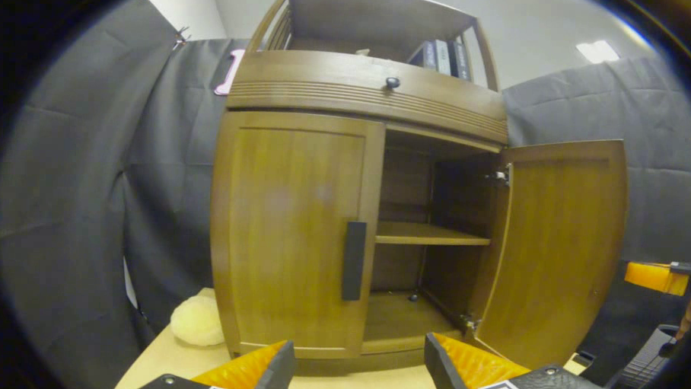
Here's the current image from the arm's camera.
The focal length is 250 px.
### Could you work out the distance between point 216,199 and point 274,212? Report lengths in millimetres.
96

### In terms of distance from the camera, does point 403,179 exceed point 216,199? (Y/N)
Y.

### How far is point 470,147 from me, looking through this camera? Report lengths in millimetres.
445

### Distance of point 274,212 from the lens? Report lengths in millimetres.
349

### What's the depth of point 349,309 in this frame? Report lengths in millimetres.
375

